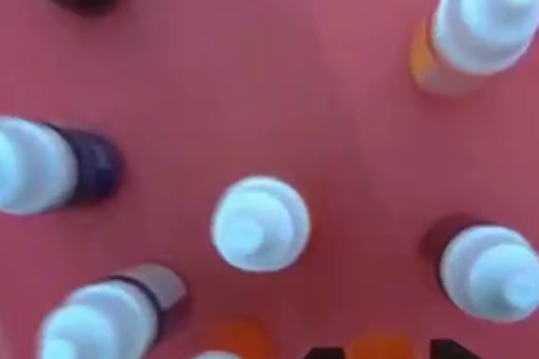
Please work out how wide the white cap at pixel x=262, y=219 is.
17 millimeters
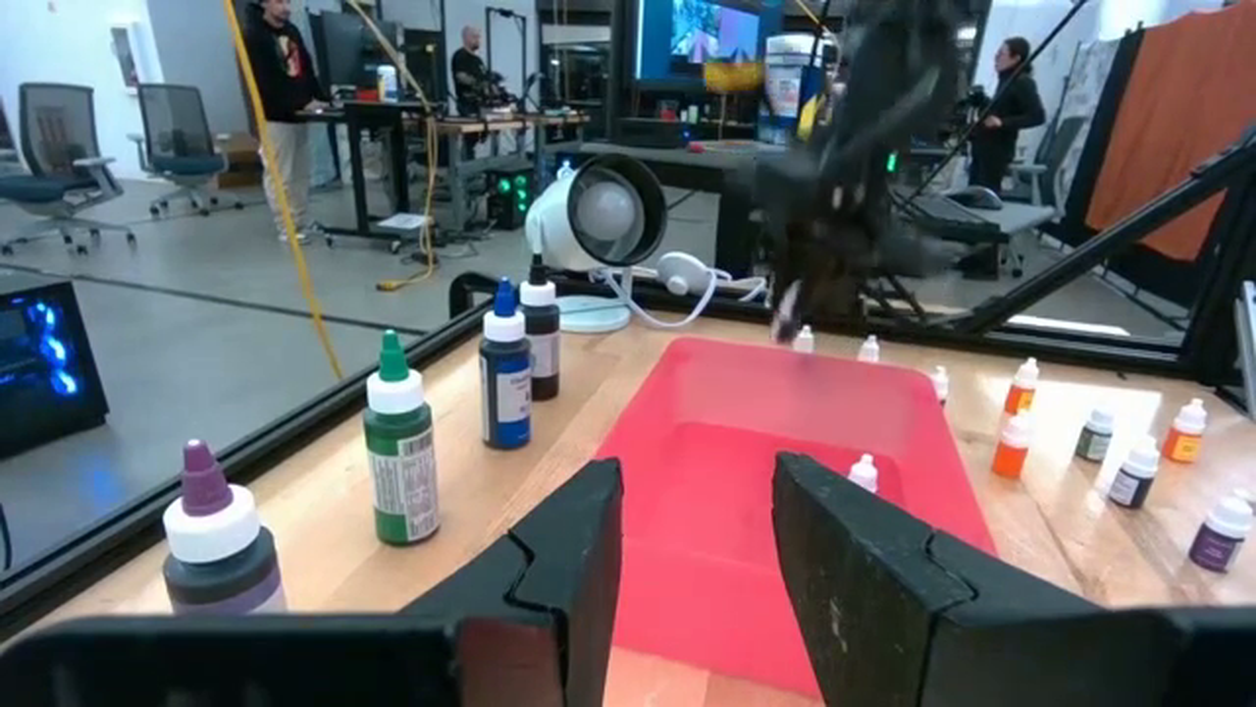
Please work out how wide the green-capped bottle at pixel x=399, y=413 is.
32 millimeters
